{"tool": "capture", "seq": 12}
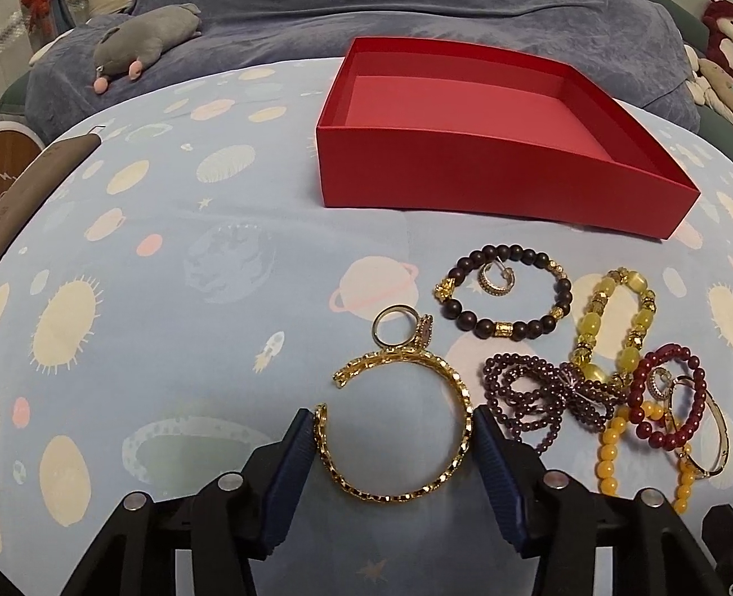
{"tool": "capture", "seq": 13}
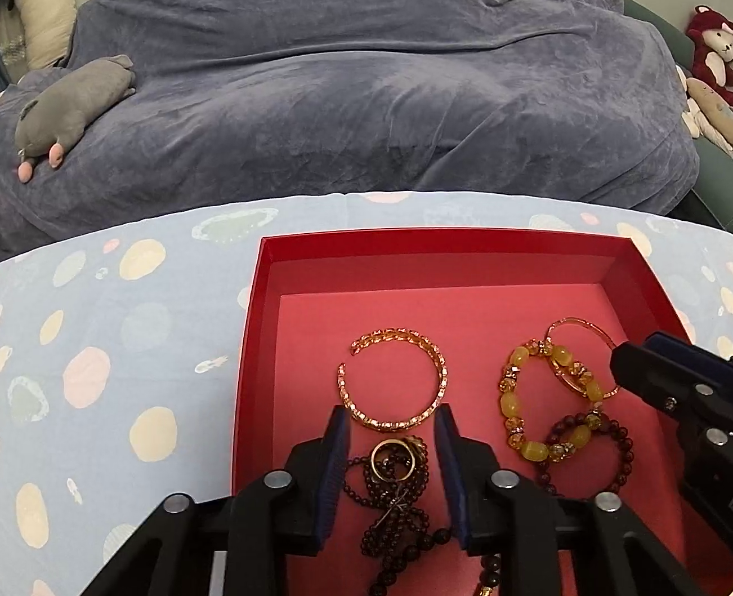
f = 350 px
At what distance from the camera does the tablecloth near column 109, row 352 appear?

188 millimetres.

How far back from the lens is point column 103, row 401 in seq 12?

127 millimetres.

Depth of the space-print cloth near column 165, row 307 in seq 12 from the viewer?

156 millimetres.

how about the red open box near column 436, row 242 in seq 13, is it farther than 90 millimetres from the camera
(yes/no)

Yes.

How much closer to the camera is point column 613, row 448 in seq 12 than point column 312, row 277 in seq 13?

99 millimetres.

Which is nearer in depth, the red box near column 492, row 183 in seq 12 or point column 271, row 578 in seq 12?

Point column 271, row 578 in seq 12.

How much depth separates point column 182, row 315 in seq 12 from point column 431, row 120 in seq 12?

99 millimetres.

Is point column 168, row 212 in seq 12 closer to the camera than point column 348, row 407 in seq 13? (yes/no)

No.

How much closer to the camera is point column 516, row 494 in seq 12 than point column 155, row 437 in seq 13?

89 millimetres.

